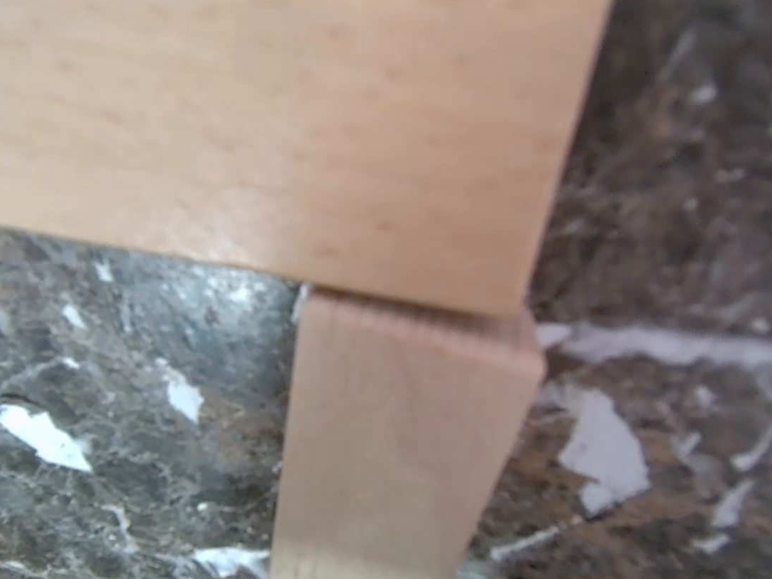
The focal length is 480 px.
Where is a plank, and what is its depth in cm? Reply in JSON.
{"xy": [414, 383], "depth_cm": 5.9}
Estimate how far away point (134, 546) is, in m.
0.116
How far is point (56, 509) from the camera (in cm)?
11.5
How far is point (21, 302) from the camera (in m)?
0.086
